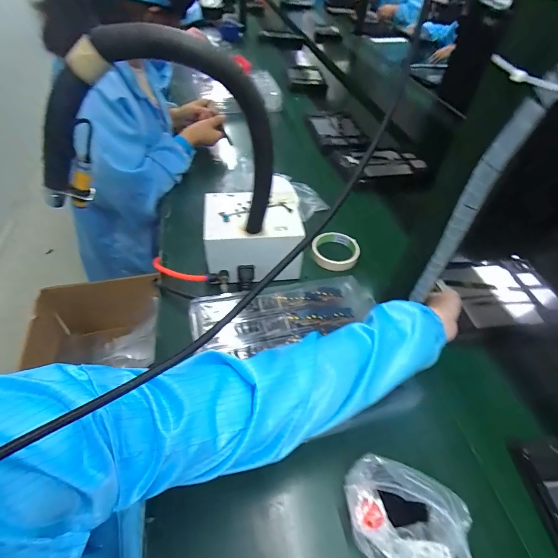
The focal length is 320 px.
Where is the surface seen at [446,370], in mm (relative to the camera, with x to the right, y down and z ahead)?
(254, 138, 488)

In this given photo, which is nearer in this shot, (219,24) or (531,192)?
(531,192)

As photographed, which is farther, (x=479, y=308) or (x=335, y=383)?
(x=479, y=308)

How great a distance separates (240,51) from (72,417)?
83.84 inches

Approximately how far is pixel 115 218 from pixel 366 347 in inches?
28.48

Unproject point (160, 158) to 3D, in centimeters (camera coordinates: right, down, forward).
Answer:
(-26.8, -27.3, 73.4)

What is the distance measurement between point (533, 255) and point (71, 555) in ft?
3.427

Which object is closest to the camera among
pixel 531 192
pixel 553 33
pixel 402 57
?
pixel 553 33

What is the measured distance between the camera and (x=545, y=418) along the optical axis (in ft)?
1.470

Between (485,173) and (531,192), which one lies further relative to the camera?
(531,192)

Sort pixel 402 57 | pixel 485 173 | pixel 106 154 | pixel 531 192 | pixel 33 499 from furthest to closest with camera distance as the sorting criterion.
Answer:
1. pixel 402 57
2. pixel 531 192
3. pixel 106 154
4. pixel 485 173
5. pixel 33 499

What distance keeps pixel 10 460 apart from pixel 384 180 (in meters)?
0.828

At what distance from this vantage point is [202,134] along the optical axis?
830mm

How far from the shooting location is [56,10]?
72.4 centimetres

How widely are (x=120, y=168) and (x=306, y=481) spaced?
0.646 metres

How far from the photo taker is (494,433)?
0.444m

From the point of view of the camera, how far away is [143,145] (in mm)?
726

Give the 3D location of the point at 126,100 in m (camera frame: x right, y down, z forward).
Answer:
(-0.310, -0.362, 0.656)

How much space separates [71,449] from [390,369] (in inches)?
10.87

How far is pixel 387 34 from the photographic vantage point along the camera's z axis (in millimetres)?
2065

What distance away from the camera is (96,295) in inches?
30.88

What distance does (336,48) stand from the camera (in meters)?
2.059

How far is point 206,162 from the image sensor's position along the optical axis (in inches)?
33.17
